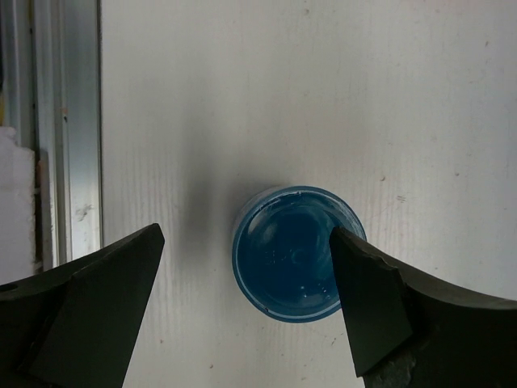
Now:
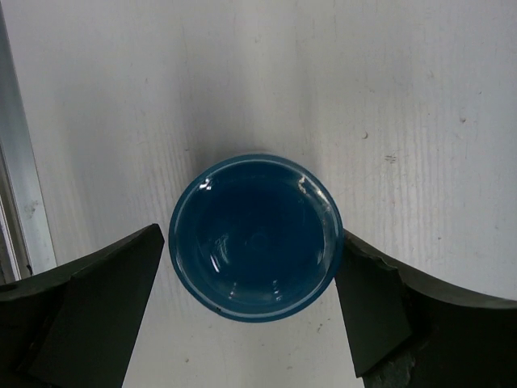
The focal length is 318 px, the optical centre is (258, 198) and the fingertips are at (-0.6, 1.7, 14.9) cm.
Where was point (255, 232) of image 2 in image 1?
[297, 248]
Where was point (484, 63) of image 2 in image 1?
[473, 133]
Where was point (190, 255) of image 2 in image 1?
[246, 263]
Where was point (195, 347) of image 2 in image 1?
[221, 354]
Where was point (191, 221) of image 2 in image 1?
[250, 236]
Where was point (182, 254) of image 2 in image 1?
[241, 262]
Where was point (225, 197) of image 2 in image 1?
[276, 219]
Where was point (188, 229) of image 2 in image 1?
[247, 243]
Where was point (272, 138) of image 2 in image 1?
[308, 174]
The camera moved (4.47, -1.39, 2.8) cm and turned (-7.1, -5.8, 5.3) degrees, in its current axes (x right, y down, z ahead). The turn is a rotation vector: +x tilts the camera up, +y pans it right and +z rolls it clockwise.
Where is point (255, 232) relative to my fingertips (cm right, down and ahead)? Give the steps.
Match in image 1: (297, 248)
Lens distortion: small
Without the rotation = (297, 248) rotated by (7.1, 5.8, -5.3) degrees = (332, 203)
Parallax in x = 332 - 255 = 77 px
Pixels from centre = 332 - 258 = 74 px
Depth = (focal length * move right - pixels from centre * move ahead) / parallax = (318 * 4.47 - 74 * 2.8) / 77 = (1421.46 - 207.2) / 77 = 1214.26 / 77 = 15.8 cm
Right of the camera = (x - centre x) * depth / focal length = (255 - 258) * 15.8 / 318 = -0.1 cm
Down from the camera = (y - centre y) * depth / focal length = (232 - 198) * 15.8 / 318 = 1.7 cm
Offset = (right, down, depth) - fingertips = (-0.1, 1.7, 15.8) - (-0.6, 1.7, 14.9) = (0.5, 0.0, 0.9) cm
Is that point where the fingertips would close? yes
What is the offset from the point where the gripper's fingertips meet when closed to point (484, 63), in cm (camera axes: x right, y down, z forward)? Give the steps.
Match in image 1: (473, 133)
Lens distortion: small
Without the rotation = (473, 133) rotated by (7.1, 5.8, -5.3) degrees = (524, 60)
Parallax in x = 524 - 484 = 40 px
Pixels from centre = 524 - 258 = 266 px
Depth = (focal length * move right - pixels from centre * move ahead) / parallax = (318 * 4.47 - 266 * 2.8) / 40 = (1421.46 - 744.8) / 40 = 676.66 / 40 = 16.9 cm
Right of the camera ~ 12.2 cm
Down from the camera ~ -7.3 cm
Offset = (right, down, depth) - fingertips = (12.2, -7.3, 16.9) - (-0.6, 1.7, 14.9) = (12.8, -9.0, 2.0) cm
Is that point where the fingertips would close? no
